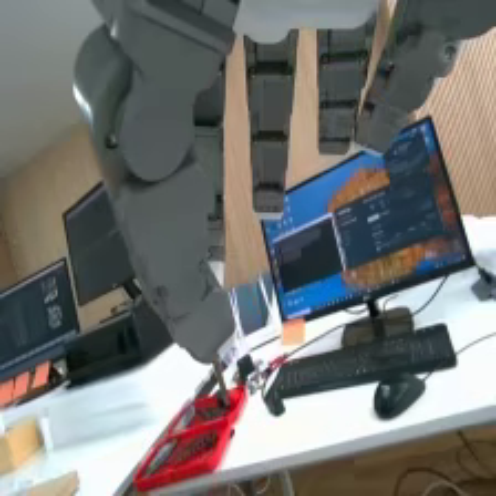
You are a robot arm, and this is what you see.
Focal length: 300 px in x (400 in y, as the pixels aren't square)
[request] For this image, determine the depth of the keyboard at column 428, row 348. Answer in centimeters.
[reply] 66.8 centimeters
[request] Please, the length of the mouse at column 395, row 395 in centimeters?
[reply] 9.6 centimeters
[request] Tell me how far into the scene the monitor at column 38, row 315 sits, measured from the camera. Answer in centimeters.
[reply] 134.5 centimeters
